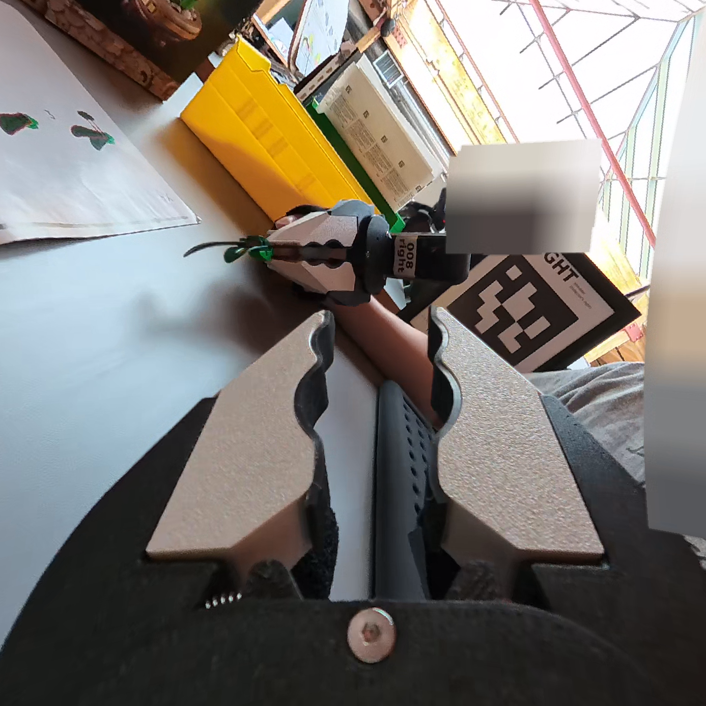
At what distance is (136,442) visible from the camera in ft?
0.556

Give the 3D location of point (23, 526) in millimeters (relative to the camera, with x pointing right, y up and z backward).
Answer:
(-91, -48, -124)

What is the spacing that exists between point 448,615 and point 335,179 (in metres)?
0.488

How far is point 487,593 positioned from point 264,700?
0.031 m

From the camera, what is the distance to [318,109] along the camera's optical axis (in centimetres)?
80.3

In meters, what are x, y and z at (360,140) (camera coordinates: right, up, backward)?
(0.021, 0.416, -0.795)

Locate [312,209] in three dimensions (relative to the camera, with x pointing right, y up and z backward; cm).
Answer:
(-3.0, 11.9, -34.2)

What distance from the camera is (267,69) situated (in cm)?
59.1

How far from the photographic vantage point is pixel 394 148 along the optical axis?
78.0 cm

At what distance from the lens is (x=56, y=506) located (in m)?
0.133

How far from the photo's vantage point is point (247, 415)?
0.091 m

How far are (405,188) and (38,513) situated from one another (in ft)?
2.593

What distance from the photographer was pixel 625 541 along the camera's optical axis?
0.200 ft

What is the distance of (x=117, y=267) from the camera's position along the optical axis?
0.223 metres

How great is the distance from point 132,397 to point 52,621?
0.437 feet

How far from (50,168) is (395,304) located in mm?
519

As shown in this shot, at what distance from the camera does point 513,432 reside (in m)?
0.082
